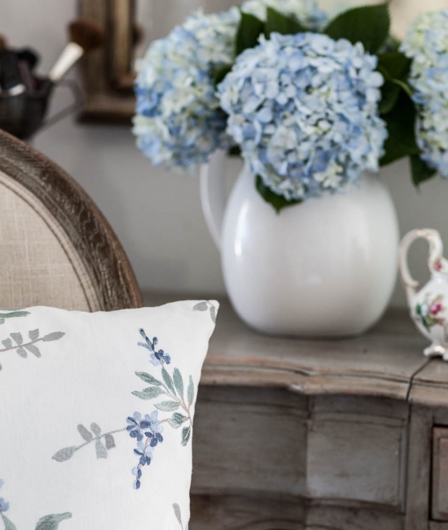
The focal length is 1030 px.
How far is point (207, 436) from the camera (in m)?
0.990
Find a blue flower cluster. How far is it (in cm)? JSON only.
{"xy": [305, 112], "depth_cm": 96.8}
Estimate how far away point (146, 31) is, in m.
1.329
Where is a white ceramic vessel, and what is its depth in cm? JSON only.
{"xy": [304, 256], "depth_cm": 106.9}
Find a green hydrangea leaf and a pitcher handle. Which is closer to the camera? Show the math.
Green hydrangea leaf: at (400, 131), depth ≈ 106.4 cm
Pitcher handle: at (214, 194), depth ≈ 119.0 cm
Comparison: 106.4 < 119.0
Closer: green hydrangea leaf
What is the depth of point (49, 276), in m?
0.944
